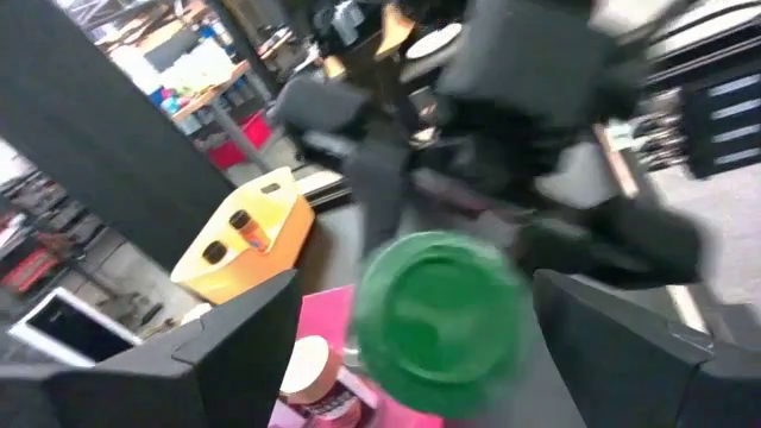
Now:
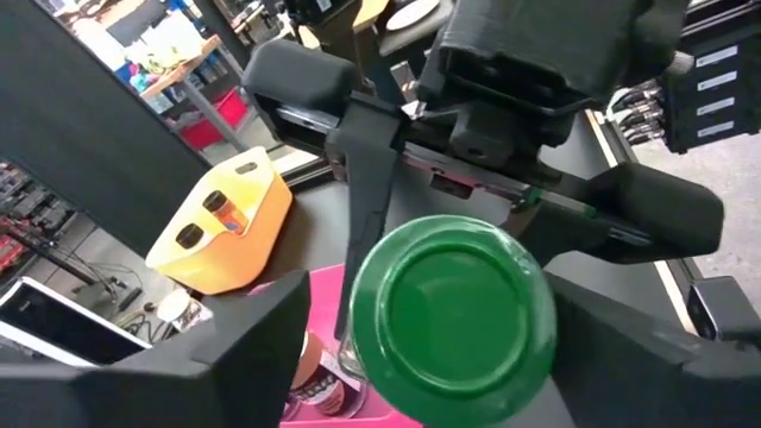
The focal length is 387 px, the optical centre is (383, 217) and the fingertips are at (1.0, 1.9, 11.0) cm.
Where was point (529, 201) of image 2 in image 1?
[528, 226]
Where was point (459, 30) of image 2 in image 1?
[461, 73]
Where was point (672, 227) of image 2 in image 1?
[662, 256]
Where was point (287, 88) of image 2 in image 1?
[311, 118]
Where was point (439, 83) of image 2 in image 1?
[446, 117]
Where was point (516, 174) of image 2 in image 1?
[515, 201]
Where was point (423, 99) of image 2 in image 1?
[439, 126]
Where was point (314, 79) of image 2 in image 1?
[335, 110]
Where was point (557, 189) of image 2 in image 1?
[556, 216]
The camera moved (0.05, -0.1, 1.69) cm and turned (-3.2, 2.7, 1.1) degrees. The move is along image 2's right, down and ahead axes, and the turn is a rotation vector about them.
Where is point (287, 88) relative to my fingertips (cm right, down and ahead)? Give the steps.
Same point in image 1: (311, 118)
Lens distortion: small
Without the rotation = (311, 118) rotated by (3.2, -2.7, -1.1) degrees = (288, 95)
Parallax in y = 95 - 88 = 7 px, too small to triangulate
Depth ≈ 13.8 cm
Right of the camera = (x - centre x) * depth / focal length = (287 - 383) * 13.8 / 387 = -3.4 cm
Down from the camera = (y - centre y) * depth / focal length = (88 - 217) * 13.8 / 387 = -4.6 cm
From the fingertips = (right, down, depth) - fingertips = (-3.4, -4.6, 13.8) - (1.0, 1.9, 11.0) = (-4.4, -6.5, 2.8) cm
Between the fingers? no
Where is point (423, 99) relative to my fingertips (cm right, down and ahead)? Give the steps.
Same point in image 1: (439, 126)
Lens distortion: small
Without the rotation = (439, 126) rotated by (3.2, -2.7, -1.1) degrees = (419, 103)
Parallax in x = 419 - 423 = -4 px, too small to triangulate
Depth ≈ 15.2 cm
Right of the camera = (x - centre x) * depth / focal length = (423 - 383) * 15.2 / 387 = 1.6 cm
Down from the camera = (y - centre y) * depth / focal length = (99 - 217) * 15.2 / 387 = -4.6 cm
From the fingertips = (right, down, depth) - fingertips = (1.6, -4.6, 15.2) - (1.0, 1.9, 11.0) = (0.6, -6.5, 4.2) cm
Between the fingers? no
